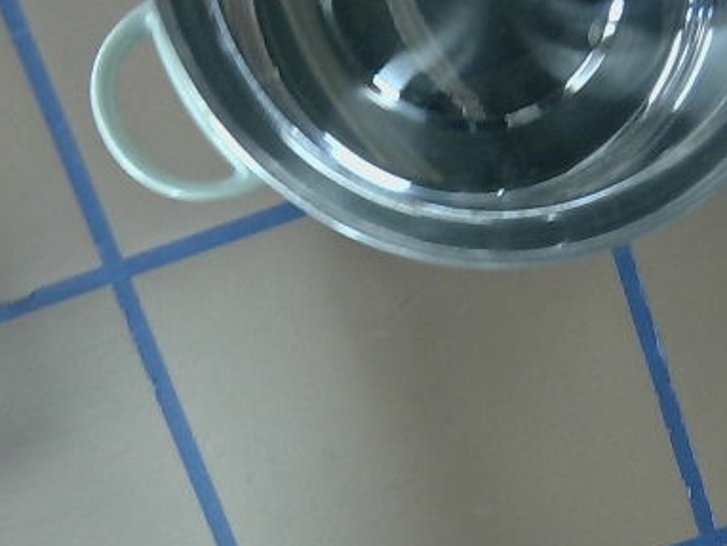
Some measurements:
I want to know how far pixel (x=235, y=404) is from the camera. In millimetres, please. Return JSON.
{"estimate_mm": 446}
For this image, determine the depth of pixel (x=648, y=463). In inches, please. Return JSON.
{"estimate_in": 17.6}
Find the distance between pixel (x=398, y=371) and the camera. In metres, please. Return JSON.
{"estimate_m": 0.443}
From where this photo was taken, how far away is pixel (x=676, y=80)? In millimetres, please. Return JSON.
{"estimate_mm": 367}
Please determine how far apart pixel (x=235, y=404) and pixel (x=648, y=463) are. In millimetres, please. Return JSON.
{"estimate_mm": 215}
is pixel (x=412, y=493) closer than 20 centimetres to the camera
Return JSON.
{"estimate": false}
